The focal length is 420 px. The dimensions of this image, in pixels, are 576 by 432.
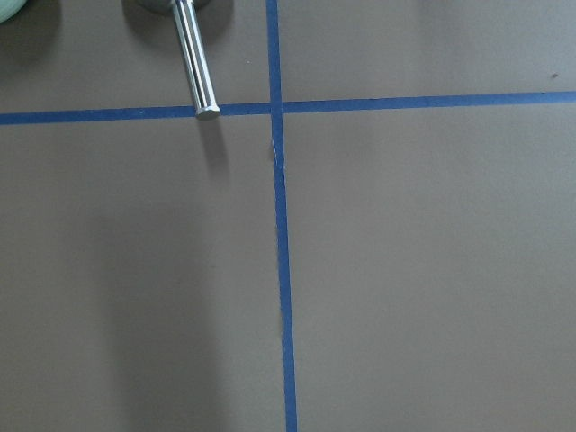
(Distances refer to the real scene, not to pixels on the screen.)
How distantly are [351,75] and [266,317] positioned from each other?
0.230 m

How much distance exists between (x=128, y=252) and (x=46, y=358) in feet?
0.383

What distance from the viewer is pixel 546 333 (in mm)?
383

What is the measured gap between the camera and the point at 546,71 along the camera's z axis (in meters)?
0.382

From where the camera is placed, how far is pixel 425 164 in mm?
377

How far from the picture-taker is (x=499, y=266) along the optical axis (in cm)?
38.1

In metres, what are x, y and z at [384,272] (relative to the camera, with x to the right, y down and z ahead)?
(0.086, 0.052, 0.376)

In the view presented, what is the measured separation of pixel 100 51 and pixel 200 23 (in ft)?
0.296

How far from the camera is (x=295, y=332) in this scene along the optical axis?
0.372m

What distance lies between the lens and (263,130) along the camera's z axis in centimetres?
37.0

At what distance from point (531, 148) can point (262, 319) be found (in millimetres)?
291

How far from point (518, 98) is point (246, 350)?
337 mm

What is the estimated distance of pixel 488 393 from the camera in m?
0.381

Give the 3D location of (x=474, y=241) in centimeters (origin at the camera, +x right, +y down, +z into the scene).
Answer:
(16.9, 2.5, 38.0)

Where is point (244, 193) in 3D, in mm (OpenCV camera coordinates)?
(-40, -18, 369)

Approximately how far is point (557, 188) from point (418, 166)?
0.133 m

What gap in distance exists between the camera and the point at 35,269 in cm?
36.1

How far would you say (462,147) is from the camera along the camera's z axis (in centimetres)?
37.9
